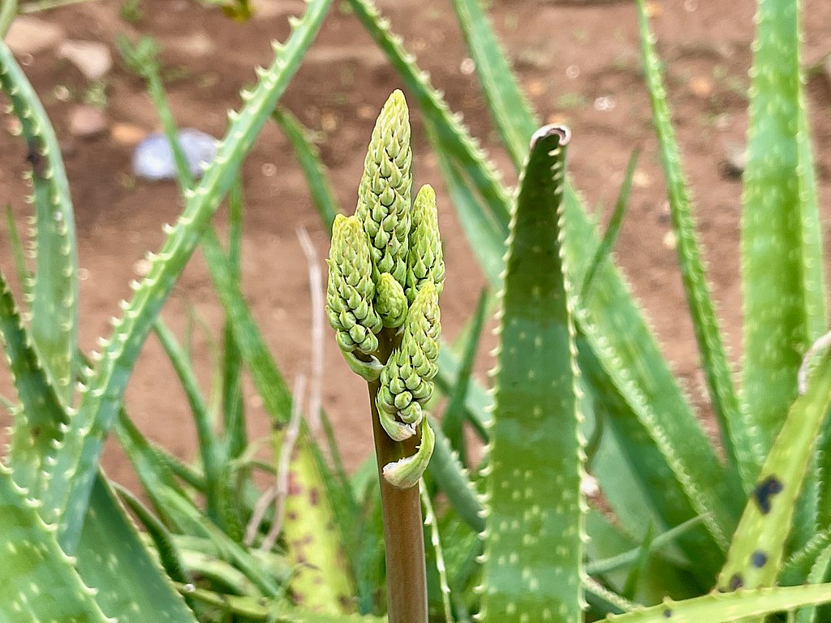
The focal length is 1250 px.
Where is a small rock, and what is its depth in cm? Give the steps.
Position in the image: (162, 154)
Endpoints: (133, 164), (215, 144)
Apparent span = √((215 - 133)² + (164 - 144)²) = 84 px
Actual span ≈ 7.5 cm
Depth = focal length × actual span / apparent span = 1250 × 7.5 / 84 = 111.6 cm
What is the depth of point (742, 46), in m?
1.173
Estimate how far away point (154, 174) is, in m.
1.109
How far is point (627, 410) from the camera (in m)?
0.449
